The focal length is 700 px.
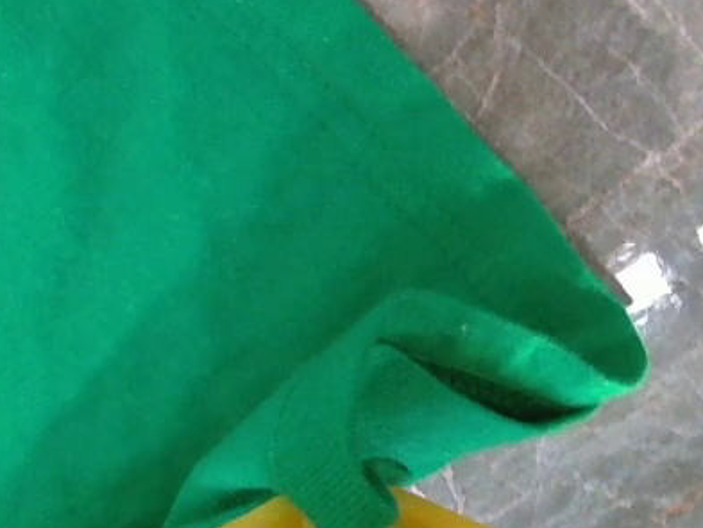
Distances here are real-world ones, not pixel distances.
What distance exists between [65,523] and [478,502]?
10.9cm

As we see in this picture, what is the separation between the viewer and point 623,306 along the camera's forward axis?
125mm

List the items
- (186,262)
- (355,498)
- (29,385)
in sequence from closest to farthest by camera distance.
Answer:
(355,498), (186,262), (29,385)

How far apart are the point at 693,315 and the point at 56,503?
160mm

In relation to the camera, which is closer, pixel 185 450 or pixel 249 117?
pixel 249 117

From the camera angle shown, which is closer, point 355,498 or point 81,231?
point 355,498

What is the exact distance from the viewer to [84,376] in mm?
164

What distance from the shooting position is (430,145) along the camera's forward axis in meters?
0.122

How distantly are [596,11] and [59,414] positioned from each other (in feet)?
0.485

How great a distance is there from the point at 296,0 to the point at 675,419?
0.354ft

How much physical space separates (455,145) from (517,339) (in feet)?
0.114

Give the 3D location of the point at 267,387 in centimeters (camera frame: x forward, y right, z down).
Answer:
(15.1, -1.8, 2.7)

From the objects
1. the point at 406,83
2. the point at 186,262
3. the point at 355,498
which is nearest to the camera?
the point at 355,498

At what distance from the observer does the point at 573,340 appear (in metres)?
0.128

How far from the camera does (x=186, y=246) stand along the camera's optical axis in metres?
0.143

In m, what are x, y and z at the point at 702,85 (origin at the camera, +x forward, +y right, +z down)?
(0.110, 0.056, -0.029)

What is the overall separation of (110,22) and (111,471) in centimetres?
10.8

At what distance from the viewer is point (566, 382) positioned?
120 millimetres

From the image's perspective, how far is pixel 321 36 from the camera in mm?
119

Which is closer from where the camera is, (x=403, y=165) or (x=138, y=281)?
(x=403, y=165)

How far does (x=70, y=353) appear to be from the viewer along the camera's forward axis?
0.533 ft

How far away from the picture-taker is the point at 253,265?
141 mm

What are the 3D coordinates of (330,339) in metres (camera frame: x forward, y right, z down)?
(0.142, -0.004, 0.015)
